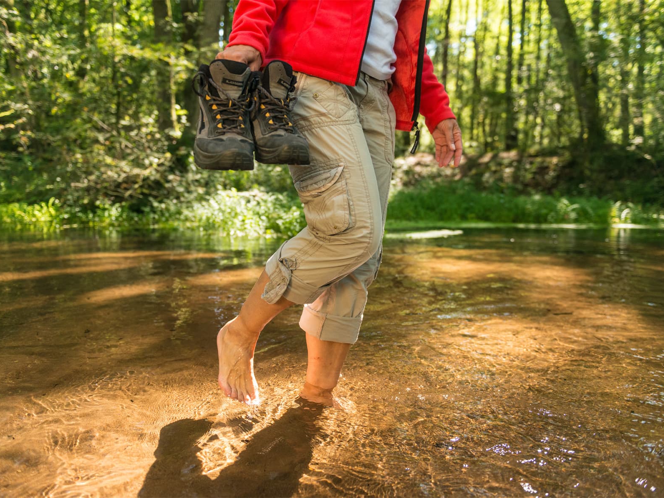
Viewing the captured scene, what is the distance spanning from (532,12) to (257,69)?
29734 mm

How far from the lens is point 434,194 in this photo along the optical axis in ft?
47.7

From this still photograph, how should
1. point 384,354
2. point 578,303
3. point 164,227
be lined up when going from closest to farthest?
point 384,354 < point 578,303 < point 164,227

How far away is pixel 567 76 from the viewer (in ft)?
56.7

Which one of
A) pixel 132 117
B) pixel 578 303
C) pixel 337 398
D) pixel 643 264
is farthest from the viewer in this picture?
pixel 132 117

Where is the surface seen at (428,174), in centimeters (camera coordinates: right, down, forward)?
(287, -222, 1672)

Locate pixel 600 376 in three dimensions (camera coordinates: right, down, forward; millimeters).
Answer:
(1071, 511, 2242)

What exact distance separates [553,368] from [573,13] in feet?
78.8

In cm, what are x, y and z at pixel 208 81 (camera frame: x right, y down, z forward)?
(-39, -53, 176)

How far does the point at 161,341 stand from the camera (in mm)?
2670

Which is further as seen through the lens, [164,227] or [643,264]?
[164,227]

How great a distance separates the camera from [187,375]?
2222 mm

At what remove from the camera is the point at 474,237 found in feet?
29.1

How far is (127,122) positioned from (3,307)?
27.5 ft

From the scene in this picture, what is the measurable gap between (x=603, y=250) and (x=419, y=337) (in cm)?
508

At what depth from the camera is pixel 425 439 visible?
1687mm

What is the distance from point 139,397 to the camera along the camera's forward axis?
6.45 ft

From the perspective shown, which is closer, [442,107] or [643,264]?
[442,107]

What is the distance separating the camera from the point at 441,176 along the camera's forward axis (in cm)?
1703

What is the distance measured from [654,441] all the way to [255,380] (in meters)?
1.28

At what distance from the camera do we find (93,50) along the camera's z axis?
1046 centimetres

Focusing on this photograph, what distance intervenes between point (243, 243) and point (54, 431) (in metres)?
6.09
